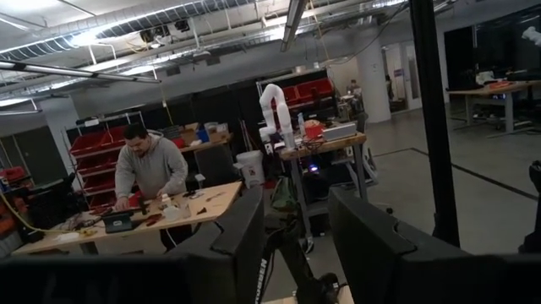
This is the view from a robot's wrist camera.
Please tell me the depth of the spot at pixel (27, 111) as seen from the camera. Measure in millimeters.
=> 5177 mm.
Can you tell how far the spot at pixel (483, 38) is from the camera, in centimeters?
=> 529.9 cm.
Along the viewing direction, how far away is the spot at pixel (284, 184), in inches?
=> 147.3 in.
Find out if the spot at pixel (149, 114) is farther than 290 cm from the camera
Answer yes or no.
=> Yes.
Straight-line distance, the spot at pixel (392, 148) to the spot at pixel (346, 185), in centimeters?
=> 295.2 cm.
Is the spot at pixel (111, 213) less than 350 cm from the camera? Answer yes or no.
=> Yes.
